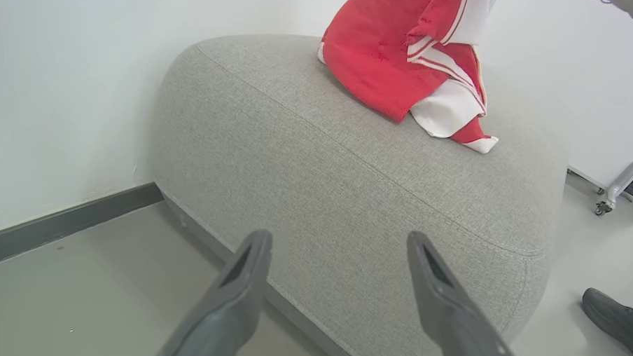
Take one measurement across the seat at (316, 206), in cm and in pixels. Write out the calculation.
True size ≈ 55.6 cm
Edges: (151, 172), (551, 256)
Size in the image = √((551 - 151)² + (256 - 172)²) = 409 px
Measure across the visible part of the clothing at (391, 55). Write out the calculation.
True size ≈ 20.3 cm
Edges: (317, 54), (477, 57)
Size in the image = √((477 - 317)² + (57 - 54)²) = 160 px
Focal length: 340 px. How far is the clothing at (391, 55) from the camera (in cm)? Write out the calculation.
Depth = focal length × true size / size in the image = 340 × 20.3 / 160 = 43.1 cm
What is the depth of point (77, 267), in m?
0.511
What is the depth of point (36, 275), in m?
0.479
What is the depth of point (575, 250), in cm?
111.8
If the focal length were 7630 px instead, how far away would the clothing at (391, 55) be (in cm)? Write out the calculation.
Depth = focal length × true size / size in the image = 7630 × 20.3 / 160 = 968.1 cm
